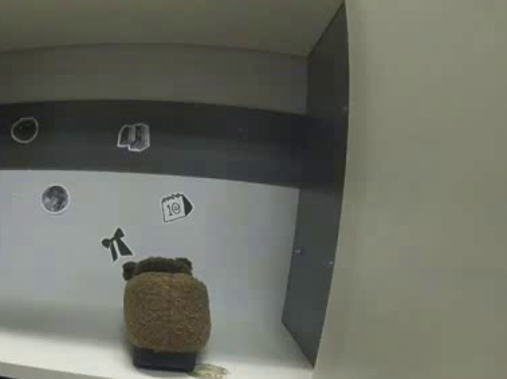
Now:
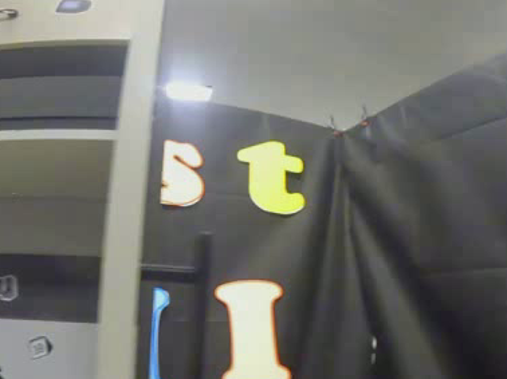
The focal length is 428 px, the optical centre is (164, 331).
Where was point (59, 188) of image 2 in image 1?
[205, 31]
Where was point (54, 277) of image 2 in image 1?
[194, 128]
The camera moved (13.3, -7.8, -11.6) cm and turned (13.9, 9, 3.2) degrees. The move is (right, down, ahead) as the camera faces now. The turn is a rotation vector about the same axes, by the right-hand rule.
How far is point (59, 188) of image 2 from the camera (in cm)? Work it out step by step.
In image 1: (205, 31)
Lens distortion: too large to triangulate
Depth ~ 66.4 cm
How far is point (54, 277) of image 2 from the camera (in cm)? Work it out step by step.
In image 1: (194, 128)
Lens distortion: too large to triangulate
Depth ~ 72.1 cm
